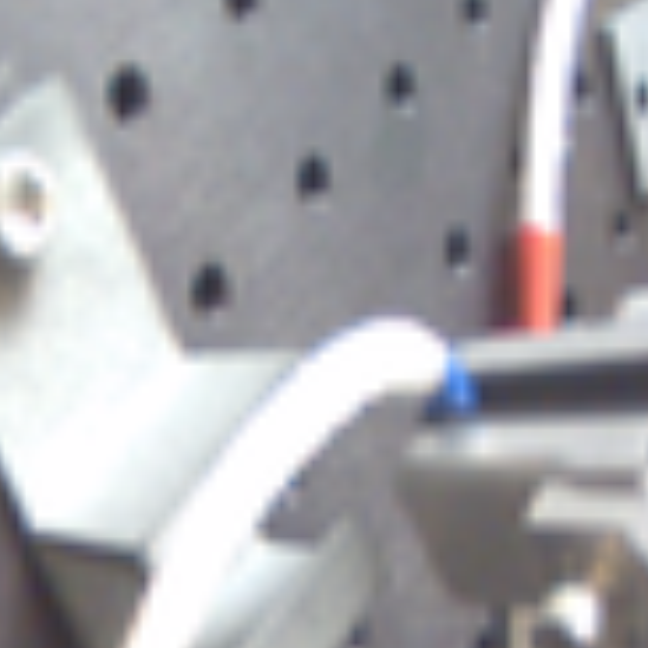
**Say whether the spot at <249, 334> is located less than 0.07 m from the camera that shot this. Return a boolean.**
false

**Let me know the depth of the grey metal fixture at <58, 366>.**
0.138 m

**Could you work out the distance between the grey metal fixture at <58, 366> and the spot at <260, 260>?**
0.039 m

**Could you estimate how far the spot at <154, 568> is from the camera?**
0.118 m

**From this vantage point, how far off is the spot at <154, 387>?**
0.147 m

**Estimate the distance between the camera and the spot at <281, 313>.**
0.169 m

